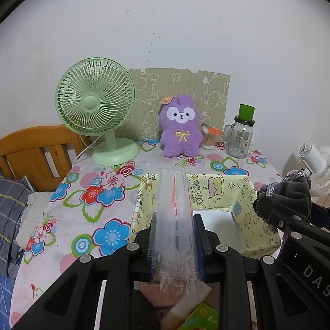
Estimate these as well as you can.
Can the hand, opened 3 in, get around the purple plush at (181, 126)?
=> nope
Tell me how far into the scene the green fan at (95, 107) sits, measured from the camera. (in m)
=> about 0.306 m
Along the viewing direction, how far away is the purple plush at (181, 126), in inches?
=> about 18.5 in
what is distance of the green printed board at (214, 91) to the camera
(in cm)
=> about 51.0 cm
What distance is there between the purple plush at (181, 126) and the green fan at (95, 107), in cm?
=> about 26.5 cm
